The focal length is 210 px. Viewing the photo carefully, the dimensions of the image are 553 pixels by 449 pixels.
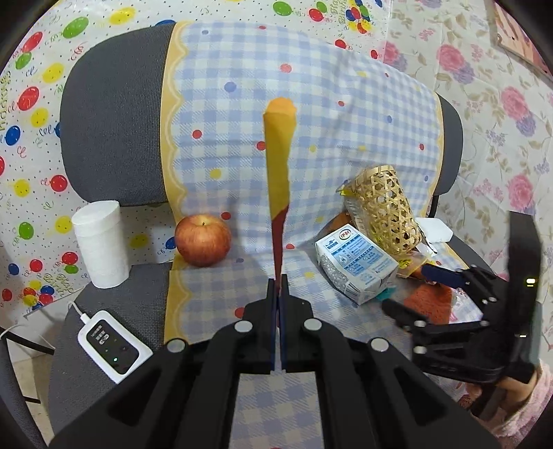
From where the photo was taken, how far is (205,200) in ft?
0.947

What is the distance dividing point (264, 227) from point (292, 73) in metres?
0.237

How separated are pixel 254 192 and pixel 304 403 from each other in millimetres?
269

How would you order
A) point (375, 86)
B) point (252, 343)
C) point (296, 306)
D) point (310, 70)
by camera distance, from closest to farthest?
point (252, 343)
point (296, 306)
point (310, 70)
point (375, 86)

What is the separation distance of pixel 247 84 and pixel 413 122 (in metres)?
0.341

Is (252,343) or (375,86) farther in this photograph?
(375,86)

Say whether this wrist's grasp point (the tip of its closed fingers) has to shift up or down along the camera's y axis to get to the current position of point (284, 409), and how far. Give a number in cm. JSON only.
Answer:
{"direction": "down", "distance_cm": 12.9}

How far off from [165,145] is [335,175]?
0.257 metres

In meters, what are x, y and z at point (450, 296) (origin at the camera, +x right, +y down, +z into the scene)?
(0.229, 0.083, 0.199)

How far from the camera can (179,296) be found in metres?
0.244

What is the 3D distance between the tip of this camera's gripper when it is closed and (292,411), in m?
0.133

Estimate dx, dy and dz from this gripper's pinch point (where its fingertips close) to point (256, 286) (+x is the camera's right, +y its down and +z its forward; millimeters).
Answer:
(-23, 35, 138)

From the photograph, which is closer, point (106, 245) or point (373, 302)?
point (106, 245)

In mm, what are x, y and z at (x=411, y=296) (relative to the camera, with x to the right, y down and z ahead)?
(174, 82, 222)

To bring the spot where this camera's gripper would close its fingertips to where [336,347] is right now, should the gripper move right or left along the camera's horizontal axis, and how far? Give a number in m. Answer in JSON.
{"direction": "right", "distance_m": 0.021}

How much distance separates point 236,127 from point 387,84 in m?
0.298

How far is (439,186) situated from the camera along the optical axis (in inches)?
16.60

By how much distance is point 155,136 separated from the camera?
214 mm

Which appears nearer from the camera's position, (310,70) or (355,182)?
(310,70)

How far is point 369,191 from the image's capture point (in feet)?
1.024

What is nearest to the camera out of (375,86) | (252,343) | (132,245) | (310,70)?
(252,343)

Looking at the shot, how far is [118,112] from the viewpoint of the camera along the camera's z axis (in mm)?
182

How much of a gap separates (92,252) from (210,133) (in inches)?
8.42

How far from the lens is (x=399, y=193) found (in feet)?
0.931

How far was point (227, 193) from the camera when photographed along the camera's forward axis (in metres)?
0.290

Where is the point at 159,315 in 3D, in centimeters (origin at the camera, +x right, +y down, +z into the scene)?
(-14.0, 10.0, 21.5)

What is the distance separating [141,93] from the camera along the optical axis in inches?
7.19
